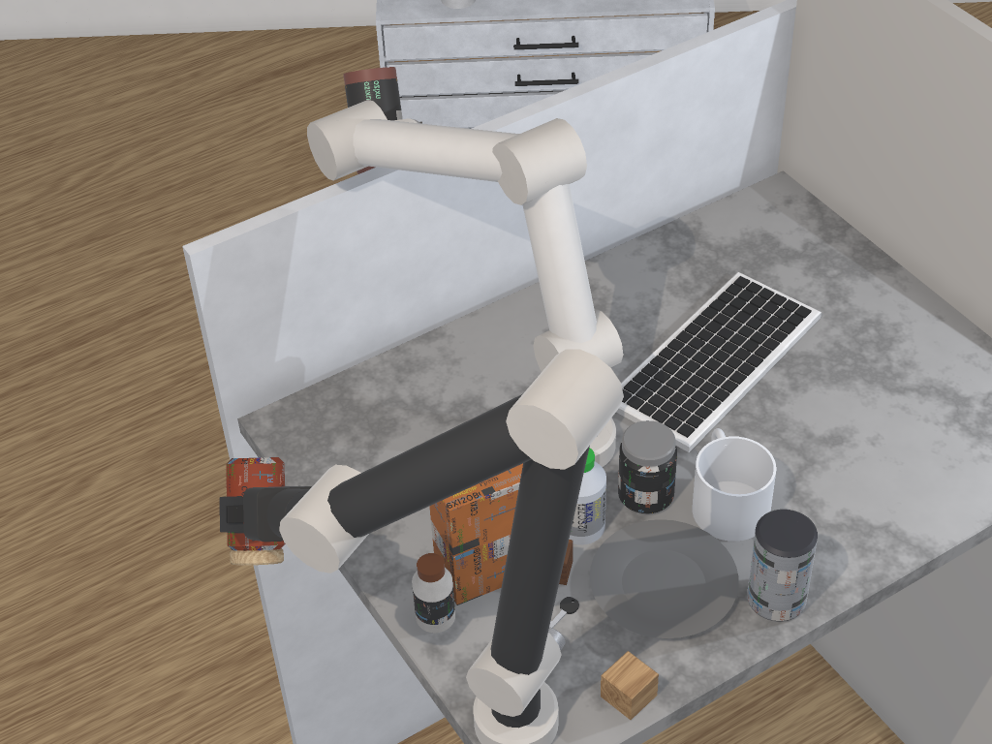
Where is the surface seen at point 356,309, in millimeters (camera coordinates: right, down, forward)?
(-178, -80, 2077)

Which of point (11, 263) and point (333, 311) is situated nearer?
point (333, 311)

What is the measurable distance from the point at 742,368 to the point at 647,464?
27.1 centimetres

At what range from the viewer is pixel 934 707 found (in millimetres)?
2615

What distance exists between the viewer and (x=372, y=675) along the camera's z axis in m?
2.610

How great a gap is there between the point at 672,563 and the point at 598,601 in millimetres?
106

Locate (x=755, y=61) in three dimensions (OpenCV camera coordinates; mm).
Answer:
(351, -421, 2213)

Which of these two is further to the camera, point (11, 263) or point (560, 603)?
point (11, 263)

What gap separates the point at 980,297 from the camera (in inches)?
82.50

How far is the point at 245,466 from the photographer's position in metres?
1.717

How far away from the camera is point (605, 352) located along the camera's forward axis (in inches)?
73.07

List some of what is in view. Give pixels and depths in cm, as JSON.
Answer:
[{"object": "jar", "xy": [647, 467], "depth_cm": 186.2}, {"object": "plate", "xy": [664, 578], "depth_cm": 184.9}]

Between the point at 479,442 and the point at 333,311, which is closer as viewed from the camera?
the point at 479,442

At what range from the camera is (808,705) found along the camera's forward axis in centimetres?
280.6

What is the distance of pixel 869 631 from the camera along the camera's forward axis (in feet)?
8.841

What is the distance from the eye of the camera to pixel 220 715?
2.830 m

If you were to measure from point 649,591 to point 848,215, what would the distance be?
71.1 centimetres

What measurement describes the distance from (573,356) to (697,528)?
61.5 cm
